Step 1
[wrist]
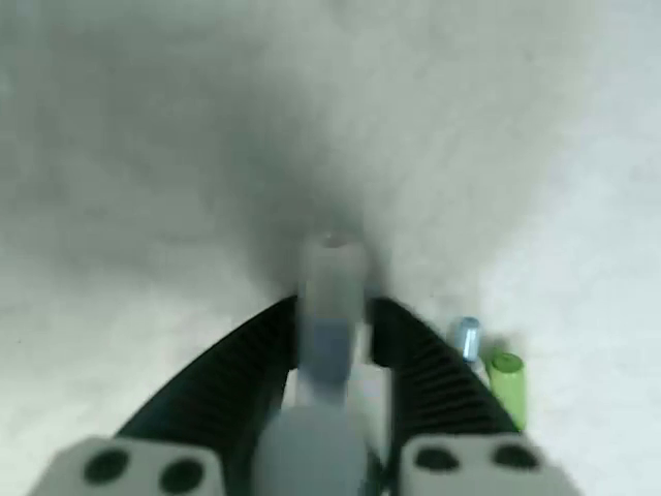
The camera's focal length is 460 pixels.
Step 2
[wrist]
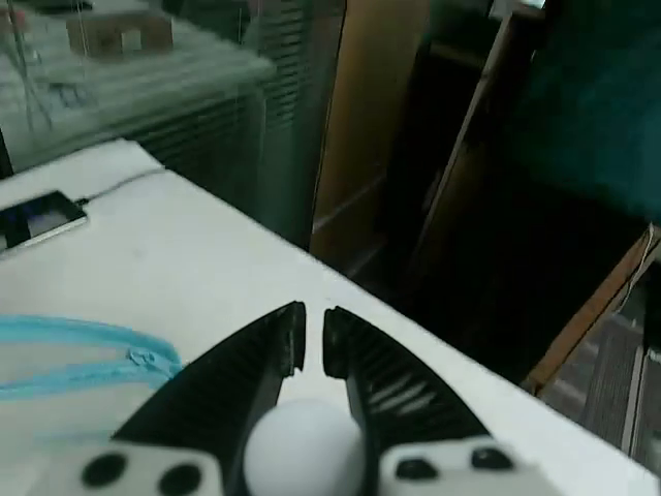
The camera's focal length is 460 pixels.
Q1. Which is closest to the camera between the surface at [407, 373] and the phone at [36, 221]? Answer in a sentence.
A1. The surface at [407, 373] is closer to the camera.

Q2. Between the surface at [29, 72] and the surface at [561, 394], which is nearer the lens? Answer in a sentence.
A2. The surface at [29, 72] is closer.

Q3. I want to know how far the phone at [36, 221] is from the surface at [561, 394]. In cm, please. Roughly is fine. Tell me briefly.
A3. Looks like 150 cm.

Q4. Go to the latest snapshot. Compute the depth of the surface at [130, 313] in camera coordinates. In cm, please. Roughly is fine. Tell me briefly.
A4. 49 cm or so.

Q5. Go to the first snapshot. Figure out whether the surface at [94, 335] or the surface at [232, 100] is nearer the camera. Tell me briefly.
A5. The surface at [232, 100], it seems.

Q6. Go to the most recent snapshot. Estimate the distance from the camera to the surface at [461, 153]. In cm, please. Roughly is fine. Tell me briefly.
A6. 120 cm or so.

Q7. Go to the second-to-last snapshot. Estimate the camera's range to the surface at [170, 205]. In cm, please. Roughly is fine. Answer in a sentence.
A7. The surface at [170, 205] sits about 12 cm away.

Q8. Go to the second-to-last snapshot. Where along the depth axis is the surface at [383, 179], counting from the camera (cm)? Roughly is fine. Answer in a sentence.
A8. Its depth is about 12 cm.

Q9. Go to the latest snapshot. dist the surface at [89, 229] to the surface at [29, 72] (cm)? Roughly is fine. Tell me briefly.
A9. 31 cm

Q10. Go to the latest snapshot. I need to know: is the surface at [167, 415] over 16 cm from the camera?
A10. No

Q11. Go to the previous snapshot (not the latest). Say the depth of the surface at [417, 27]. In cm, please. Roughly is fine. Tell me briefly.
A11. Maybe 10 cm.

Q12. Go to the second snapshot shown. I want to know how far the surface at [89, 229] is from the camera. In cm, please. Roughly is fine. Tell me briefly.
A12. 56 cm, roughly.

